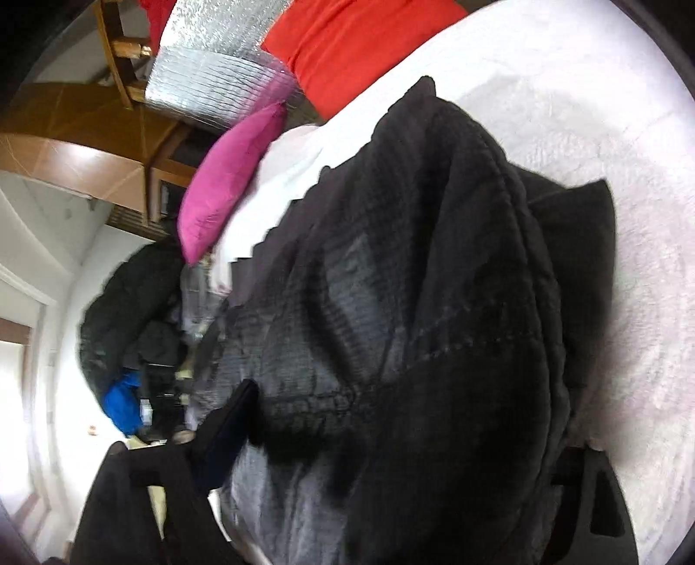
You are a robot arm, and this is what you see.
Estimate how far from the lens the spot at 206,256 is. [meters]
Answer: Roughly 0.674 m
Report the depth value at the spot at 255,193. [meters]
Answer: Roughly 0.450 m
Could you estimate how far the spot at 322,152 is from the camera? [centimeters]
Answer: Roughly 35.8 cm
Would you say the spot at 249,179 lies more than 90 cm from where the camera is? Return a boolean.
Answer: False
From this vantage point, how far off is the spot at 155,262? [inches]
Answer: Roughly 26.6 in
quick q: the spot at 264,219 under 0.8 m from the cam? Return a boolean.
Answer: True
